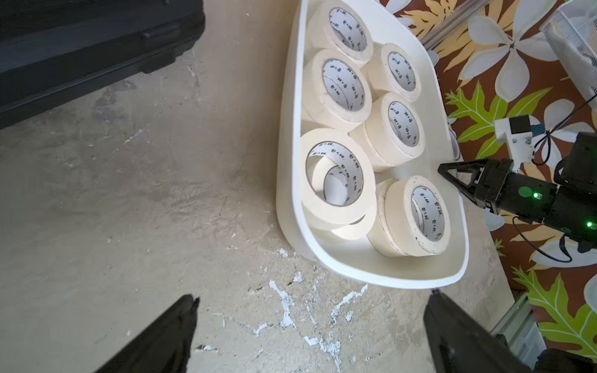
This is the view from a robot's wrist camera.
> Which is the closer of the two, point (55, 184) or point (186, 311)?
Point (186, 311)
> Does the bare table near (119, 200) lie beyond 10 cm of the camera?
Yes
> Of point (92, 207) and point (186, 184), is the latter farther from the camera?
Yes
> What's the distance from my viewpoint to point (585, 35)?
46.4 cm
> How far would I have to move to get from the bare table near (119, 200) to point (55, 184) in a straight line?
4.7 cm
